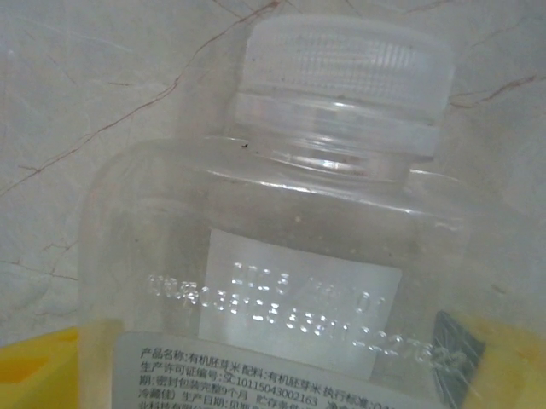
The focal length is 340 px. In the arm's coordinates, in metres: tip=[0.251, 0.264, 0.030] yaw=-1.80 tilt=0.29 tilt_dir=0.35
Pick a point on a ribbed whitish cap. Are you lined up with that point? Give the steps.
Ribbed whitish cap: at (345, 55)
Where the gripper would land: (274, 331)
Error right in the picture ~ 0.018 m
Error up in the picture ~ 0.073 m
Picture right, in the arm's axes = (cos(yaw), sin(yaw)) = (cos(-1.80), sin(-1.80)) = (-0.227, -0.974)
Picture up, in the arm's axes = (-sin(yaw), cos(yaw)) = (0.974, -0.227)
Move = error right * picture right + error up * picture up = 0.018 * (-0.227, -0.974) + 0.073 * (0.974, -0.227) = (0.067, -0.034) m
Goal = tip + move = (0.251, 0.264) + (0.067, -0.034) = (0.318, 0.230) m
Length of the move = sqrt(0.067**2 + (-0.034)**2) = 0.075 m
Lined up (within 0.02 m)? 0.075 >= 0.02, so no
